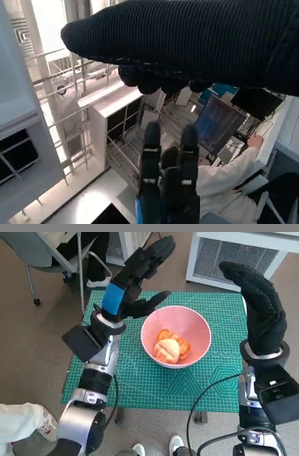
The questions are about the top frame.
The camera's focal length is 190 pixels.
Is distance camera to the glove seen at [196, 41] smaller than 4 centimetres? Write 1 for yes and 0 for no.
0
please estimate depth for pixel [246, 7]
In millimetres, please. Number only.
54
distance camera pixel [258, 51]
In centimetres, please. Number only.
5.4
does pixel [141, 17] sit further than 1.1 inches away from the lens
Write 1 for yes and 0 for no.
1
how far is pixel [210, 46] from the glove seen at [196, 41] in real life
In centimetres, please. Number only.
0.5
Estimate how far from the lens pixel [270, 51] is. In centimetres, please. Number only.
5.2
